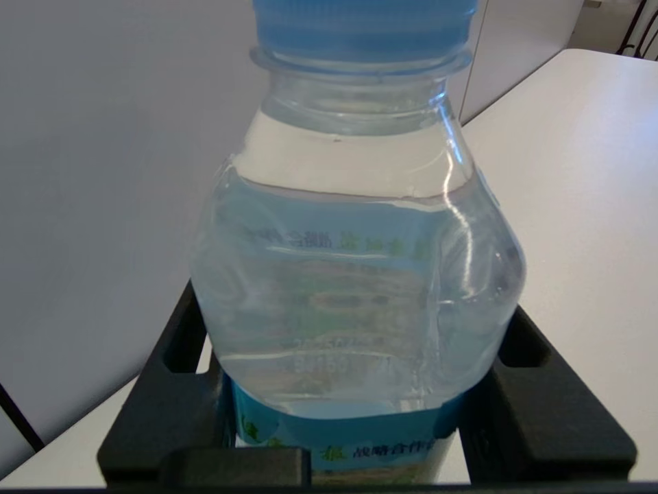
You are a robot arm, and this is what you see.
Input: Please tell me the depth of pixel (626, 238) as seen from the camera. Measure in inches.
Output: 12.5 inches
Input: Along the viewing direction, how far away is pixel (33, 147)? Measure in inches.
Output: 5.3 inches
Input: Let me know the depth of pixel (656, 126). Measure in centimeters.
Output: 47.5 centimeters
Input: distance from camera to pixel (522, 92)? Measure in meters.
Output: 0.545 meters
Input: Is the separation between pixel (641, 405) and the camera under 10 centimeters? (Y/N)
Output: N
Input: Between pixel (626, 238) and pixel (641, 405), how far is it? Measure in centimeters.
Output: 14.6 centimeters
